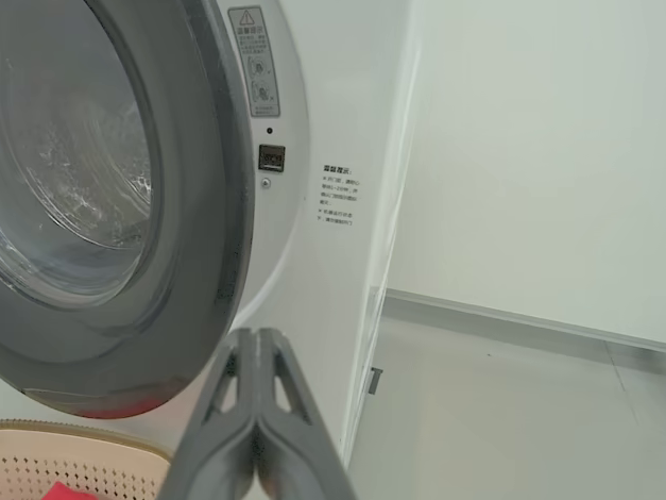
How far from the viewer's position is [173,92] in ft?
0.99

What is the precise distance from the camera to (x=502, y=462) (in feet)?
2.56

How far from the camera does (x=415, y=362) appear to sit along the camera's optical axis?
985 millimetres

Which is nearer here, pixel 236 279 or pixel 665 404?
pixel 236 279

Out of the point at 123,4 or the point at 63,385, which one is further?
the point at 63,385

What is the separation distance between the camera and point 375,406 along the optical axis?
33.45 inches

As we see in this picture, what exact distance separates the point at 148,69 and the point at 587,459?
2.648 feet

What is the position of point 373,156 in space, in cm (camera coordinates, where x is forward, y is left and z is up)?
(38.1, -2.6, 6.4)

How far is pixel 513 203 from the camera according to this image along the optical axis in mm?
968

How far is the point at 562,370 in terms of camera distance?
1.02 meters

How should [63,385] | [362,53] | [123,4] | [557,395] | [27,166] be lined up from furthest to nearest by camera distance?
[557,395] > [27,166] > [63,385] > [362,53] > [123,4]

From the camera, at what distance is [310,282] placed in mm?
425

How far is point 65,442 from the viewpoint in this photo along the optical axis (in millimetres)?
512

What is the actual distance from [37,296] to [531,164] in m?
0.78

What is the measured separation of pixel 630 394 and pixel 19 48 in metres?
1.05

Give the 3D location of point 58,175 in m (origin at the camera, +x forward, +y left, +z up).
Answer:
(0.486, 0.268, 0.076)

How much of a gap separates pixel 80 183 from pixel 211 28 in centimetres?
27.7
